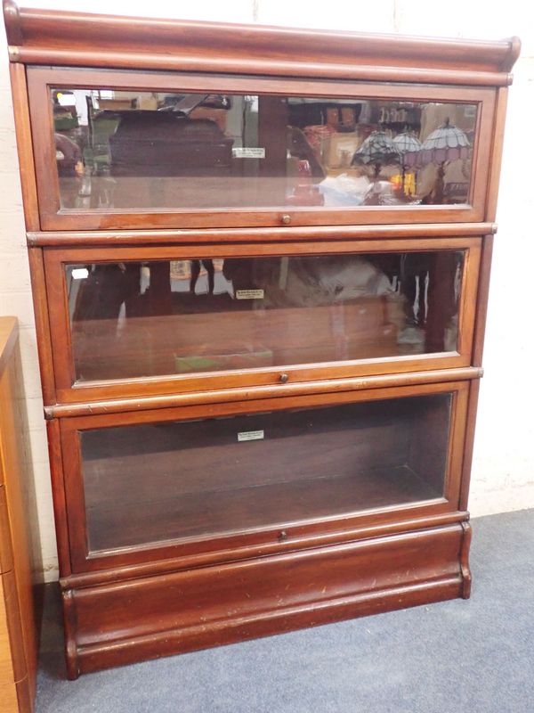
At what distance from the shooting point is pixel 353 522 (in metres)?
1.64

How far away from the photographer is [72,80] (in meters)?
1.18

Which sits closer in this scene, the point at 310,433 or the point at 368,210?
the point at 368,210

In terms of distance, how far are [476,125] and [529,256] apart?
700mm

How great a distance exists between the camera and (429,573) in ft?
5.66

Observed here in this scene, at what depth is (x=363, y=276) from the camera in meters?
1.62

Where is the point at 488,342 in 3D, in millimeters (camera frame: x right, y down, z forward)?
(750, -47, 2039)

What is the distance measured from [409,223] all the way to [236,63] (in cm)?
54

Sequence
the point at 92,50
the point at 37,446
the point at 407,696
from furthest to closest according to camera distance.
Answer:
the point at 37,446 > the point at 407,696 > the point at 92,50

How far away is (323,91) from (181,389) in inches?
29.1

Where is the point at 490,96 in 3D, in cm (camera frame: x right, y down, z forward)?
(53, -61, 142)

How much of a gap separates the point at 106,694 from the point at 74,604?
0.73 feet

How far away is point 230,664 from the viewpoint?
1517 millimetres

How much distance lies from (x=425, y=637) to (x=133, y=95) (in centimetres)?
151

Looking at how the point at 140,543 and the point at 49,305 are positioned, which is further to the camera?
the point at 140,543

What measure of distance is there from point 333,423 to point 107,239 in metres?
0.92

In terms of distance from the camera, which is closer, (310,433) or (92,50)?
(92,50)

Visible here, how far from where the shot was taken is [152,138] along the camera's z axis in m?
1.37

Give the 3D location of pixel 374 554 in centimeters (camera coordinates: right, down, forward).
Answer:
(30, 55, 166)

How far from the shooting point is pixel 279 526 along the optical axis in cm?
159

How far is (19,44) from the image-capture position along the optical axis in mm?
1134

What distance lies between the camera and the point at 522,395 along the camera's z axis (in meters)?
2.14

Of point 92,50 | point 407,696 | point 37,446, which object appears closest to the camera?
point 92,50
